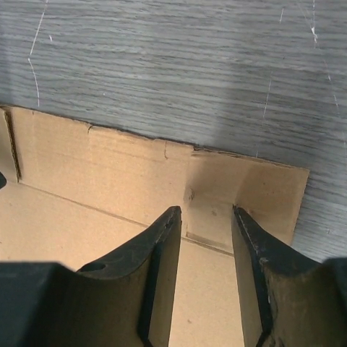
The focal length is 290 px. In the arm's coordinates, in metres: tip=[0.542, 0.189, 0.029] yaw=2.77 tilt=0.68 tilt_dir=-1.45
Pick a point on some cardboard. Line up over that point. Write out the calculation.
Cardboard: at (110, 166)
Spot straight below the gripper: (209, 204)
Offset right in the image ≈ -0.065 m
Offset up in the image ≈ 0.016 m
Image right, in the arm's axes = (cos(yaw), sin(yaw)) = (cos(2.77), sin(2.77)) = (-0.932, 0.363)
Image up, in the arm's axes = (-sin(yaw), cos(yaw)) = (-0.363, -0.932)
Move = offset right * image right + offset up * image up = -0.065 * (-0.932, 0.363) + 0.016 * (-0.363, -0.932) = (0.055, -0.039) m
Target = tip + move = (0.542, 0.189) + (0.055, -0.039) = (0.597, 0.150) m
Length of the move = sqrt(0.055^2 + (-0.039)^2) = 0.067 m
Lined up before moving (within 0.02 m)? 0.067 >= 0.02, so no
